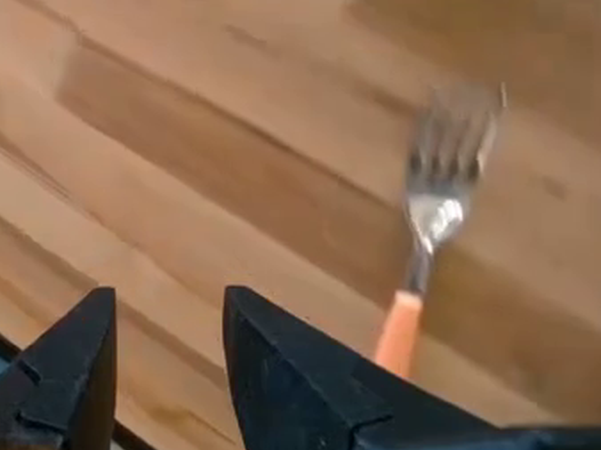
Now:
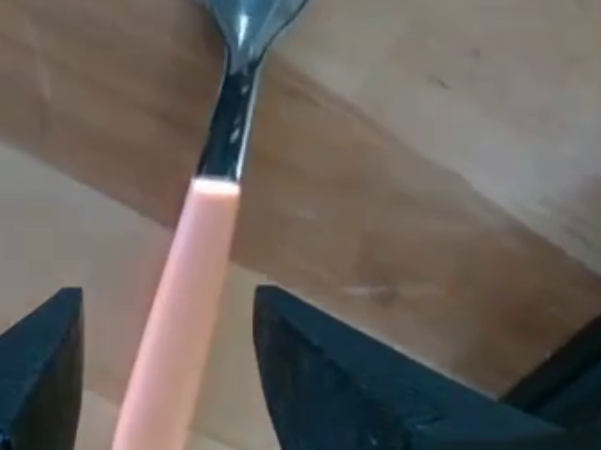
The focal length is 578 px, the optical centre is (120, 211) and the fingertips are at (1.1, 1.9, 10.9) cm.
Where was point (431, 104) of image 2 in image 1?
[553, 274]
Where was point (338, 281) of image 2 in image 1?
[499, 362]
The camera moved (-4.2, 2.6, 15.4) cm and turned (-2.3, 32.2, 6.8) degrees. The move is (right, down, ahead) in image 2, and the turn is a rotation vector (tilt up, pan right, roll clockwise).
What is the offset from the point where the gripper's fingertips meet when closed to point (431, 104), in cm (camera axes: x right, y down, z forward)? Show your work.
In image 1: (553, 274)
Lens distortion: small
Corrected for the turn = (553, 274) rotated by (2.3, -32.2, -6.8) degrees = (169, 216)
Disparity in x = 169 - 431 = -262 px
Pixels from centre = 169 - 120 = 49 px
Depth = (focal length * move right - pixels from centre * move ahead) / disparity = (578 * (-4.2) - 49 * 15.4) / (-262) = (-2427.6 - 754.6) / (-262) = -3182.2 / (-262) = 12.1 cm
Right of the camera = (x - centre x) * depth / focal length = (431 - 120) * 12.1 / 578 = 6.5 cm
Down from the camera = (y - centre y) * depth / focal length = (104 - 211) * 12.1 / 578 = -2.2 cm
From the fingertips = (right, down, depth) - fingertips = (6.5, -2.2, 12.1) - (1.1, 1.9, 10.9) = (5.4, -4.1, 1.2) cm
Between the fingers? no
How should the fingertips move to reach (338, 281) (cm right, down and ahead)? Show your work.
In image 1: (499, 362)
Lens distortion: small
Corrected for the turn = (499, 362) rotated by (2.3, -32.2, -6.8) degrees = (141, 294)
Disparity in x = 141 - 338 = -197 px
Pixels from centre = 141 - 120 = 21 px
Depth = (focal length * move right - pixels from centre * move ahead) / disparity = (578 * (-4.2) - 21 * 15.4) / (-197) = (-2427.6 - 323.4) / (-197) = -2751 / (-197) = 14.0 cm
Right of the camera = (x - centre x) * depth / focal length = (338 - 120) * 14.0 / 578 = 5.3 cm
Down from the camera = (y - centre y) * depth / focal length = (281 - 211) * 14.0 / 578 = 1.7 cm
From the fingertips = (right, down, depth) - fingertips = (5.3, 1.7, 14.0) - (1.1, 1.9, 10.9) = (4.2, -0.2, 3.1) cm
Between the fingers? no
